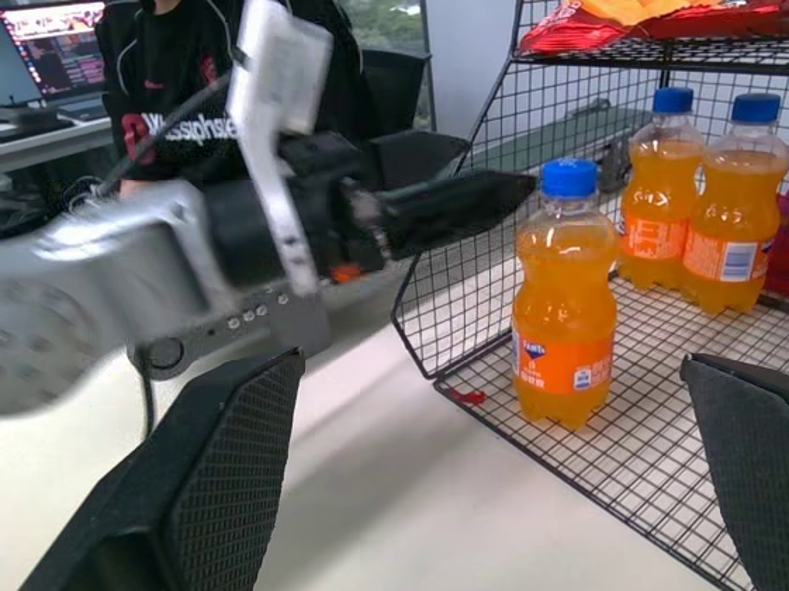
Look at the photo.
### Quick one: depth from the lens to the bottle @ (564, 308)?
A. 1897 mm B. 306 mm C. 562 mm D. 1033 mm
B

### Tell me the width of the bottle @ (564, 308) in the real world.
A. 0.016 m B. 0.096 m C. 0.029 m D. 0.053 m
D

